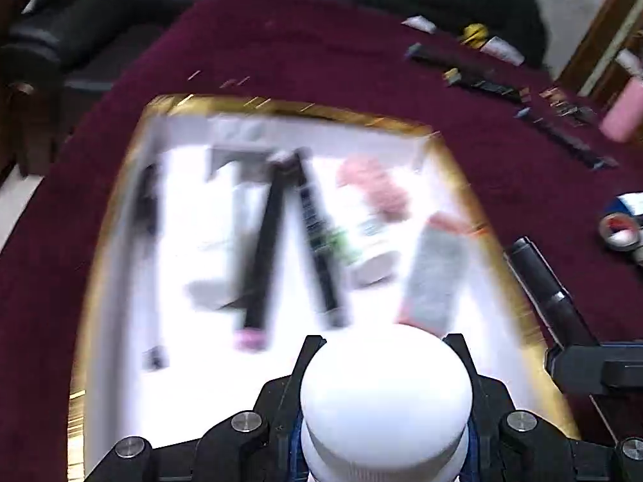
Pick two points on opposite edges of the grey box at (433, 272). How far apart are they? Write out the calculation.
True size ≈ 3.4 cm
Opposite edges: (411, 267), (463, 280)
Size in pixels = √((463 - 411)² + (280 - 267)²) = 54 px
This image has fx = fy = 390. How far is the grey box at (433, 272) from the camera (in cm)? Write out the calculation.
Depth = focal length · true size / size in pixels = 390 · 3.4 / 54 = 24.6 cm
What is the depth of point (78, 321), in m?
0.159
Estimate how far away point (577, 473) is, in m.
0.062
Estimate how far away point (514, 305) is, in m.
0.226
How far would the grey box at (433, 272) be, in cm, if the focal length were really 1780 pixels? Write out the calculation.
Depth = focal length · true size / size in pixels = 1780 · 3.4 / 54 = 112.1 cm
